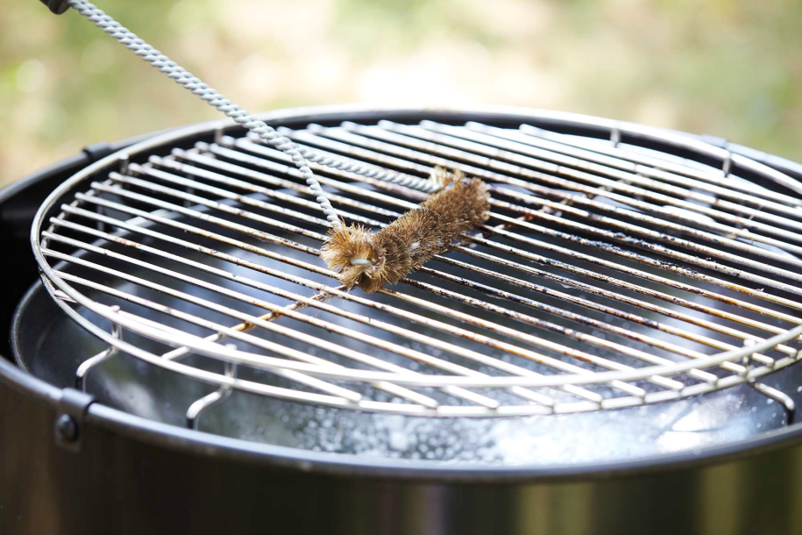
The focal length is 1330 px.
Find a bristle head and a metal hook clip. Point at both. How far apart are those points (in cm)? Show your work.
Bristle head: pixel (353, 254), depth ≈ 71.0 cm
Metal hook clip: pixel (211, 396), depth ≈ 66.1 cm
Gap in the image plane ≈ 9.9 cm
Depth gap = 71.0 − 66.1 = 4.9 cm
Total distance = √(gap in the image plane² + depth gap²) = √(9.9² + 4.9²) = 11.0 cm
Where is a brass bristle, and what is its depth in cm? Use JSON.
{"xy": [408, 234], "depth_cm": 74.0}
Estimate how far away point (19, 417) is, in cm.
65.3
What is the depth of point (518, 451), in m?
0.806
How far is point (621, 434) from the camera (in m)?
0.806
